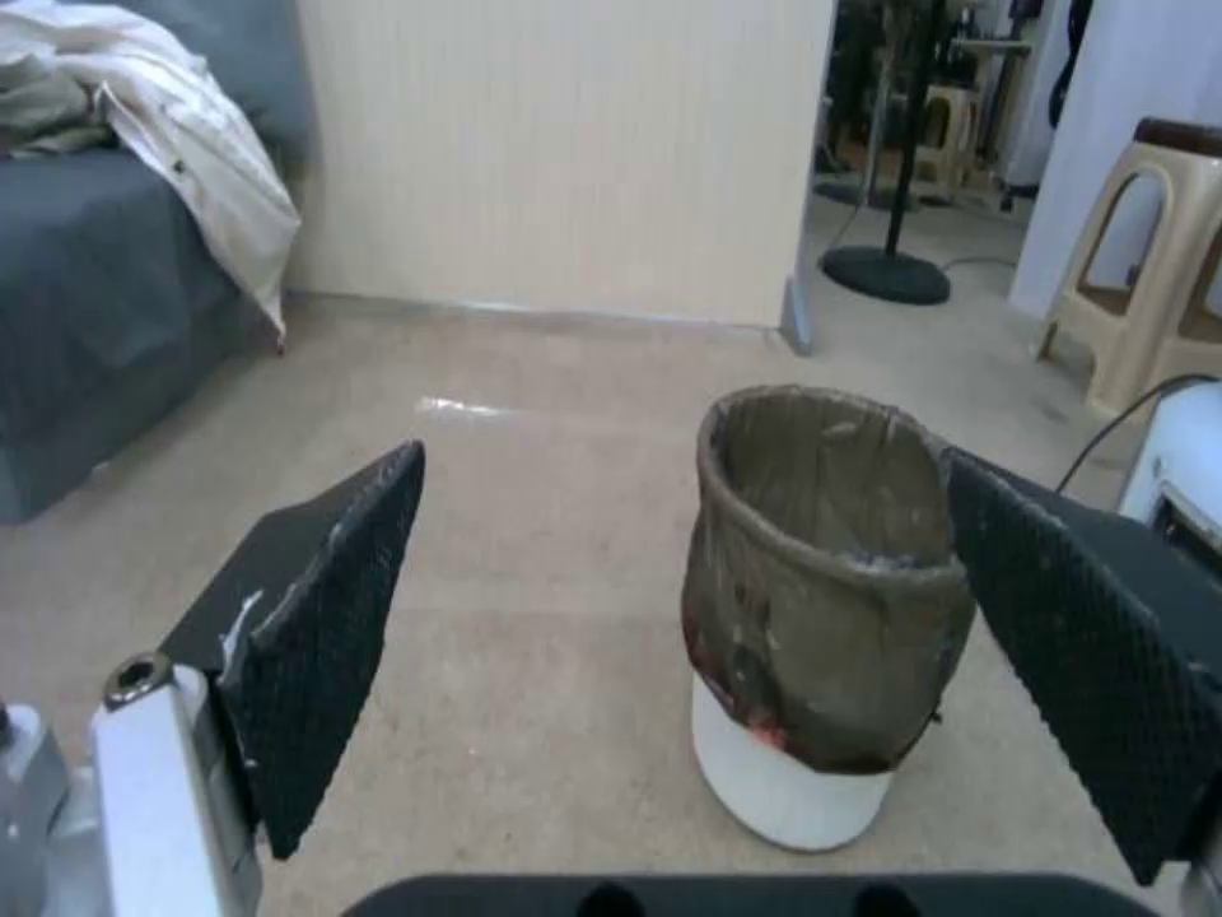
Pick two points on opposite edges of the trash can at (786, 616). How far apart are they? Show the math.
Real size ~ 22.0 cm
Edge pixels: (682, 605), (967, 635)
Apparent size = sqrt((967 - 682)**2 + (635 - 605)**2) = 287 px
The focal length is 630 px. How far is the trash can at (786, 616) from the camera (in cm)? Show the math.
Depth = focal length * real size / apparent size = 630 * 22.0 / 287 = 48.3 cm
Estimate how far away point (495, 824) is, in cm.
55.6
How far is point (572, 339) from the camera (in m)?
1.37
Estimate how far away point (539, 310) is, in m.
1.47
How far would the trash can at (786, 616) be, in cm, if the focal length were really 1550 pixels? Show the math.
Depth = focal length * real size / apparent size = 1550 * 22.0 / 287 = 118.8 cm
